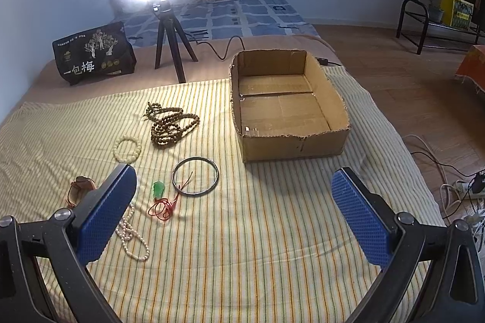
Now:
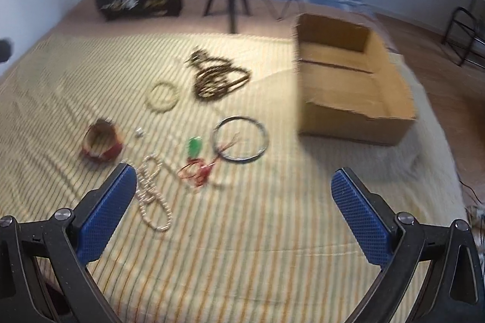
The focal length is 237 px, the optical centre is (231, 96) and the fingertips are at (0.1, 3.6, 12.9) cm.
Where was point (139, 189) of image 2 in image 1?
[119, 230]
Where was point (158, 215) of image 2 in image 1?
[137, 248]
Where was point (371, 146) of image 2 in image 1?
[315, 160]
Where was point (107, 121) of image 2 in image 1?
[85, 177]
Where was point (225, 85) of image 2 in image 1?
[178, 132]
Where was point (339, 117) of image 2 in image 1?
[274, 142]
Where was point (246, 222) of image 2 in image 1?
[209, 243]
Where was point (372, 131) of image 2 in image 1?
[310, 148]
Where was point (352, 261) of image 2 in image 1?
[311, 263]
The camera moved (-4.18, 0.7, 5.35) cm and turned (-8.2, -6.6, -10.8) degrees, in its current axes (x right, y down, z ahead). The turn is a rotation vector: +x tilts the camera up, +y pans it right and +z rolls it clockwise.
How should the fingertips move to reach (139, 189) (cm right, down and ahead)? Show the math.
Match in image 1: (119, 230)
Lens distortion: too large to triangulate
Depth ≈ 23.9 cm
Right of the camera ≈ -10.5 cm
Down from the camera ≈ 10.6 cm
From the fingertips = (right, down, depth) - fingertips = (-10.5, 10.6, 23.9) - (0.1, 3.6, 12.9) = (-10.6, 7.0, 11.0) cm
If I closed now, would that point be between the fingertips? no
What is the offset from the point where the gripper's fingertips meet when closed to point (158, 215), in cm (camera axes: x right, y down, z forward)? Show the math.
Match in image 1: (137, 248)
Lens distortion: too large to triangulate
Depth ≈ 21.9 cm
Right of the camera ≈ -7.8 cm
Down from the camera ≈ 12.6 cm
From the fingertips = (right, down, depth) - fingertips = (-7.8, 12.6, 21.9) - (0.1, 3.6, 12.9) = (-7.9, 9.0, 9.0) cm
If I closed now, would that point be between the fingertips? no
